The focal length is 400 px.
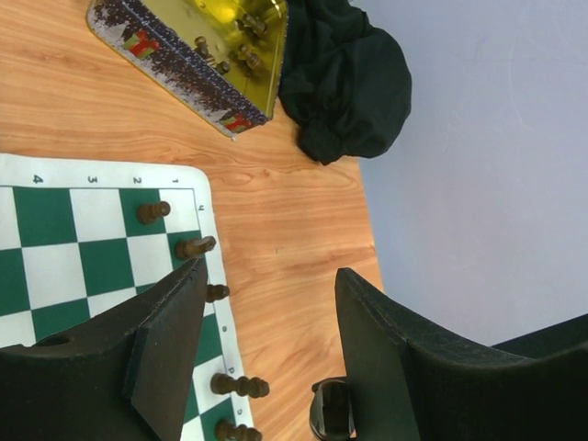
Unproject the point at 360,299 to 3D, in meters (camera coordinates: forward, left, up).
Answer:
(0.106, -0.017, -0.021)

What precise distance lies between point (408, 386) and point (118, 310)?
0.218 feet

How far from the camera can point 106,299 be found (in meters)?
0.26

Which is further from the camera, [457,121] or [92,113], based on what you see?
[457,121]

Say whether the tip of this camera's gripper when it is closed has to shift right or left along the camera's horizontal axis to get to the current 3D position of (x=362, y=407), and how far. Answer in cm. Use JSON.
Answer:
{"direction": "right", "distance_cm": 2.7}

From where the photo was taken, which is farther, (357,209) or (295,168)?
(357,209)

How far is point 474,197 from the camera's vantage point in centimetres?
63.7

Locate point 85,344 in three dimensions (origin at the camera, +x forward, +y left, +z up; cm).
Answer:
(6.8, 3.7, -2.2)

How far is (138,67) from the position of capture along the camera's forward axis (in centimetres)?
32.4

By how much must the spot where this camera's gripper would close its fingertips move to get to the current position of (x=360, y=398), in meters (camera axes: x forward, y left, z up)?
(-0.045, -0.026, -0.026)

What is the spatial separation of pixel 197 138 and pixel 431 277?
0.48 meters

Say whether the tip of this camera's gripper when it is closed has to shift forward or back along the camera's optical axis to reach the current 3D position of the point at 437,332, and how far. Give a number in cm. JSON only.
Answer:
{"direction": "back", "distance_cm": 6.2}

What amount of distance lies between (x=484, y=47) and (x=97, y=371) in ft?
2.29

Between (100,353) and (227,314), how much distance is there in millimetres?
304

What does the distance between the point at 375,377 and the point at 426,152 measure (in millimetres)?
631

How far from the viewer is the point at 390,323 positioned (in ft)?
0.29

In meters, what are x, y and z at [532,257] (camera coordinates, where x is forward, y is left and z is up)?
(0.603, -0.352, -0.055)

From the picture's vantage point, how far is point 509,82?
1.965 feet

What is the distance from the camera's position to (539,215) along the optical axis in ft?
1.95

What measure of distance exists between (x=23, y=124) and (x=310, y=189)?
1.119 feet

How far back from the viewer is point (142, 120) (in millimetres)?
320

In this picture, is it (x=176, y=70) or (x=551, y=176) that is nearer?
(x=176, y=70)

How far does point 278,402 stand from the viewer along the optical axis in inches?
15.48

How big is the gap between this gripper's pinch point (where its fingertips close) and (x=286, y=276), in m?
0.30

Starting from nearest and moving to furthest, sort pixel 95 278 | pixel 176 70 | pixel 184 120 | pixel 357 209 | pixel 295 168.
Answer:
pixel 95 278 → pixel 176 70 → pixel 184 120 → pixel 295 168 → pixel 357 209

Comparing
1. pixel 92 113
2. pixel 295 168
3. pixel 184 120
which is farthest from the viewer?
pixel 295 168

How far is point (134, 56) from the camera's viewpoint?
31.3 cm
